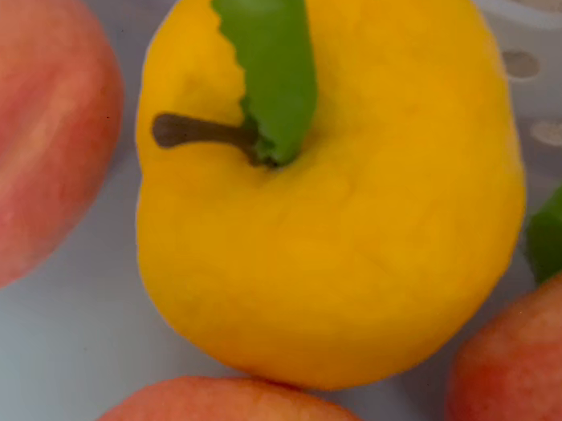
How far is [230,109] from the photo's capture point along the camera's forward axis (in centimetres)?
8.1

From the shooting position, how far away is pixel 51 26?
0.099 metres

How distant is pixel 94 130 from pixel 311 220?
0.171 ft

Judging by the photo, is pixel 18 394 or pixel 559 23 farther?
pixel 18 394

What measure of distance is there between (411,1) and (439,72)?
0.011 m

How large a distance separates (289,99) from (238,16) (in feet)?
0.037

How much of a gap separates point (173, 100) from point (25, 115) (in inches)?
1.14

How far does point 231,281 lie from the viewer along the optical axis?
0.080 meters

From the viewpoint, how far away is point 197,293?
8.3 cm

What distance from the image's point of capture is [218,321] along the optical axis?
0.083 meters

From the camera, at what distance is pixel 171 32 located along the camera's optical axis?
0.299 ft

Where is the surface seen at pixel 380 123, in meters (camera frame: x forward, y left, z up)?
(0.077, -0.013, 0.011)

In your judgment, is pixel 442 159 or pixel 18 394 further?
pixel 18 394

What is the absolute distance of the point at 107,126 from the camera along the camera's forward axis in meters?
0.109

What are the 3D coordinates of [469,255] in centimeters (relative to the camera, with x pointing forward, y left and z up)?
(7.8, -2.6, -0.6)

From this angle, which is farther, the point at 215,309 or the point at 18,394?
the point at 18,394

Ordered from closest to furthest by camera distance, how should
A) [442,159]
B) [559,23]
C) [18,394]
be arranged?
[442,159], [559,23], [18,394]

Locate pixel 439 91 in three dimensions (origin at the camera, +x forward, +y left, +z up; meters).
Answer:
(0.079, -0.021, 0.015)

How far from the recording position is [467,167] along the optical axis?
7.8cm

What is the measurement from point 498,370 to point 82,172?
82 mm

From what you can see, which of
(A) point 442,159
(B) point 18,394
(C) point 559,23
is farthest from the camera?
(B) point 18,394

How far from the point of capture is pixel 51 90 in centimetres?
9.6

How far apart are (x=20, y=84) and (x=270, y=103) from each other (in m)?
0.050
